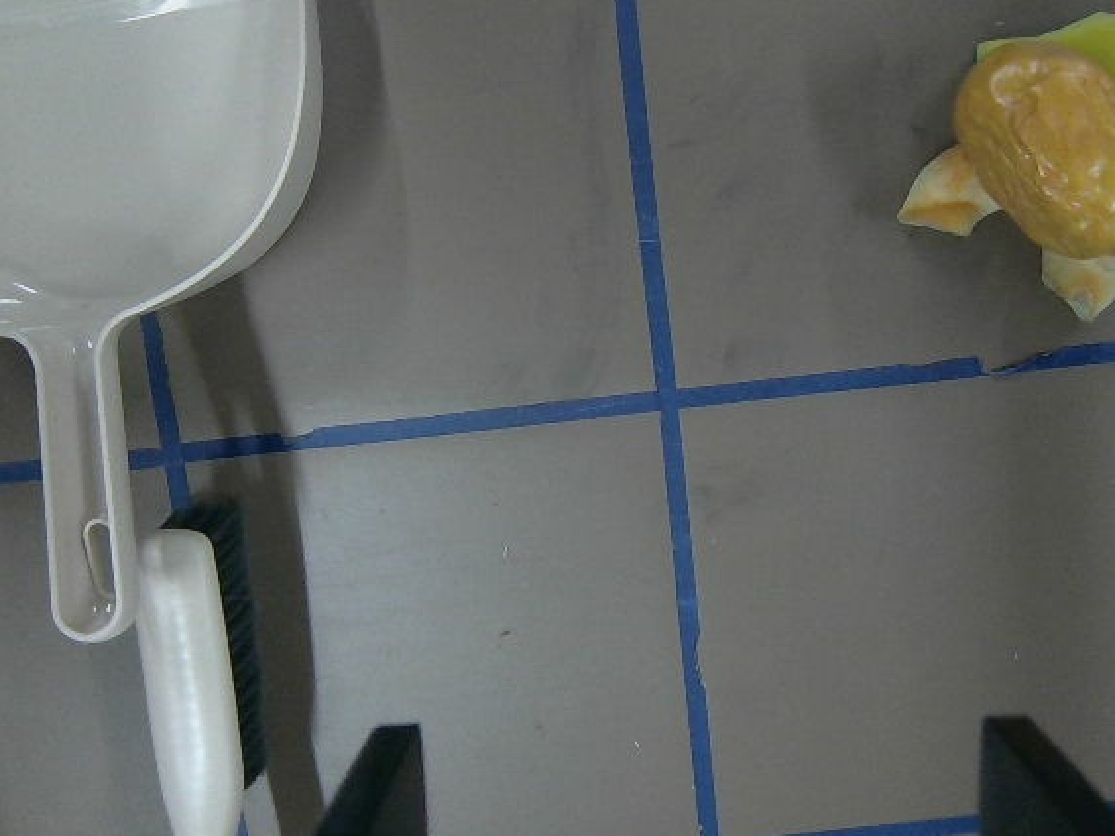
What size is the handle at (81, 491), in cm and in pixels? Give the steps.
Physical size ≈ 12.8 cm
Edge pixels: (71, 330), (91, 642)
Apparent size = √((91 - 71)² + (642 - 330)²) = 313 px
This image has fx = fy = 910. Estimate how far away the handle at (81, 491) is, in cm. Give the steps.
Distance from the camera = focal length × physical size / apparent size = 910 × 12.8 / 313 = 37.2 cm
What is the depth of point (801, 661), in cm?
45.4
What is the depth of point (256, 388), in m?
0.440
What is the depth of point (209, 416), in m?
0.441
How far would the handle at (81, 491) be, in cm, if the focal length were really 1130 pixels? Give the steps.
Distance from the camera = focal length × physical size / apparent size = 1130 × 12.8 / 313 = 46.2 cm
